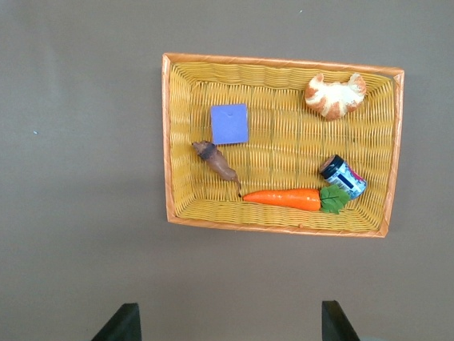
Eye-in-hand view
Is the tan croissant toy at pixel (335,99) to your left, gripper-wise? (Y/N)
N
Is the basket at pixel (292,139) to your left, gripper-wise? (Y/N)
N
Is the purple cube at pixel (228,118) to your left, gripper-wise? (Y/N)
Y
Guess how far the basket at pixel (292,139) is from the lens.
Around 57.6 centimetres.
camera view, up or down, to get the fingers pointed at the tan croissant toy at pixel (335,99)
It's up.
What is the vertical displacement of the basket at pixel (292,139) from the gripper axis in the tool frame?
Moving 11.1 centimetres up aligns it.
